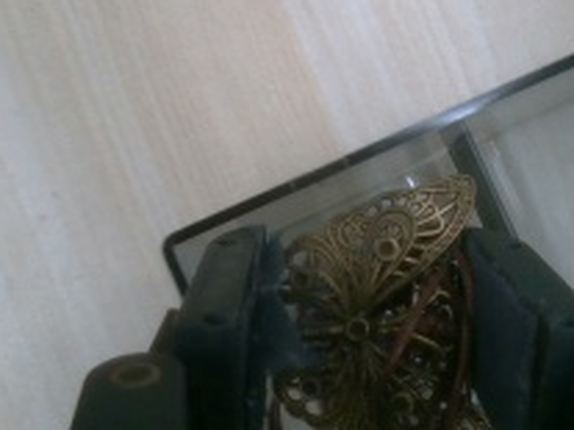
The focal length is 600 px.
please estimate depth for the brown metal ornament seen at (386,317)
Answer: about 9.7 cm
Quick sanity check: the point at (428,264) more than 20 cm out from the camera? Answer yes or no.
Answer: no
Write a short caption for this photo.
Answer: Bronze filigree ornament between dark gripper fingers
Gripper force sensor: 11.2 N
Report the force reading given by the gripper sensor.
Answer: The gripper force sensor reads 11.2 N.
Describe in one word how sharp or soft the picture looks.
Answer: Blurry
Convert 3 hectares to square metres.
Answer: 30,000 square metres
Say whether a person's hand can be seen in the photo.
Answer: No, no hand is visible.
